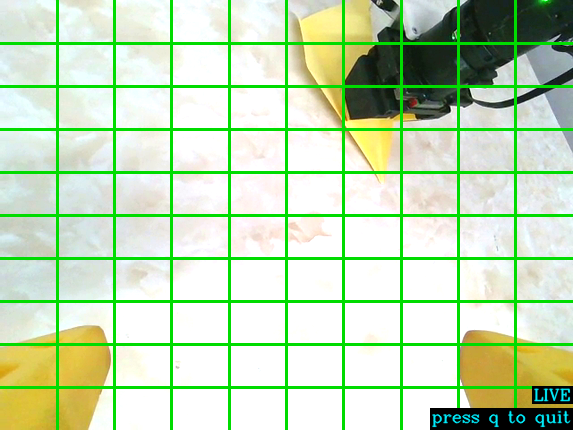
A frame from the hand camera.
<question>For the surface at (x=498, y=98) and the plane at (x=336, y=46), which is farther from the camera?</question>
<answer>The surface at (x=498, y=98).</answer>
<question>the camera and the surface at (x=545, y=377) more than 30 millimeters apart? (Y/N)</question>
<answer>Y.</answer>
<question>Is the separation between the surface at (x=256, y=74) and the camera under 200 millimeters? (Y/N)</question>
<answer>N.</answer>
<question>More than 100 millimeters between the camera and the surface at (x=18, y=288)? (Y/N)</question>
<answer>Y.</answer>
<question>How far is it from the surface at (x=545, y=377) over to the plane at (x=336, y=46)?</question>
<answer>~387 millimeters.</answer>
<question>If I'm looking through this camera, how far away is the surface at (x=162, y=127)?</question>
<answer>~285 millimeters.</answer>
